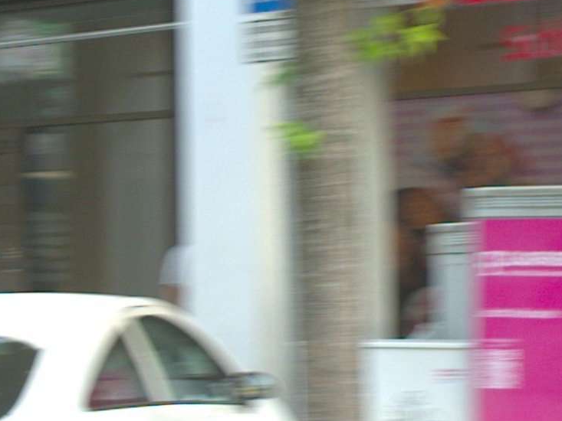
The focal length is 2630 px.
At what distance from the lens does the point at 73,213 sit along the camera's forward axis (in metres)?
23.7

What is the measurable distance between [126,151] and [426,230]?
629cm

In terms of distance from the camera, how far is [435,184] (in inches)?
719

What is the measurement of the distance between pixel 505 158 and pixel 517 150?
0.11 m

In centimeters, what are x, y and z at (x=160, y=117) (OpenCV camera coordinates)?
(-112, -86, 2443)

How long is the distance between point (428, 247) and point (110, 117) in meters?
6.29

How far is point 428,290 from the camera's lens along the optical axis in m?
18.4

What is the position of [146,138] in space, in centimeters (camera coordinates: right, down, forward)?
(-125, -66, 2438)

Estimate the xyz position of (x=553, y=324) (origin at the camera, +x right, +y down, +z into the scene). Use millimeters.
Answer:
(1234, 516, 12025)

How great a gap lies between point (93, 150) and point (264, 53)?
981 centimetres

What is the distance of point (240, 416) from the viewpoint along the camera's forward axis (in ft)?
37.0

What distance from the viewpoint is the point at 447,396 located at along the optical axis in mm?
12554

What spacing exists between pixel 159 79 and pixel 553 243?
1274cm

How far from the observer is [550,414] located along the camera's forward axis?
12.1 m

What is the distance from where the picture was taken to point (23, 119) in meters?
23.2

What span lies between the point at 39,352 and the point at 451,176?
8.75 meters

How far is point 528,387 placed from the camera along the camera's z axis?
12.2 m

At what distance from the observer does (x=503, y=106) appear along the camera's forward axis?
17.9 m
